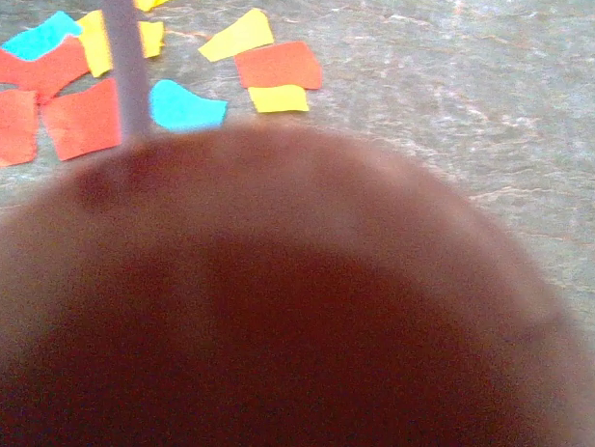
The distance from the camera to the spot at pixel (334, 112) is 11.3in.
In camera coordinates, the spot at pixel (581, 155) has a depth of 10.9in.
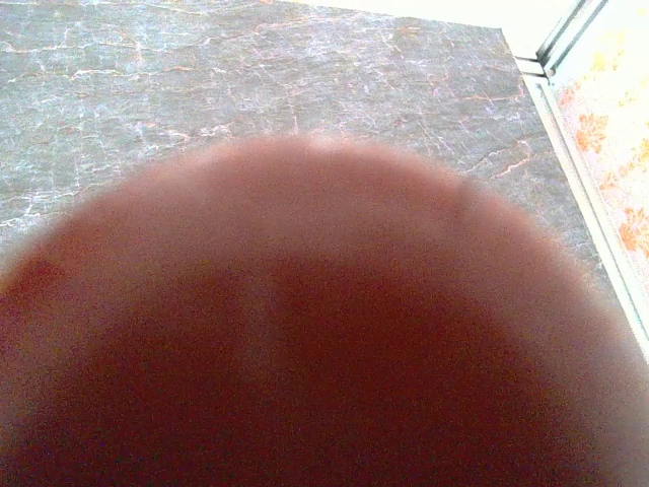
The distance from the camera to the spot at pixel (419, 33) is 18.8in.
In camera coordinates, the spot at pixel (187, 63) has a depth of 15.3in.
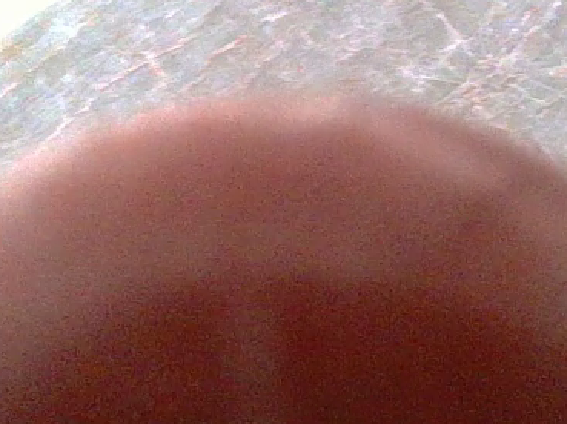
The distance from the camera to the spot at pixel (94, 22) is 16.2in.
In camera coordinates, the spot at pixel (285, 33) has a depth of 13.0in.
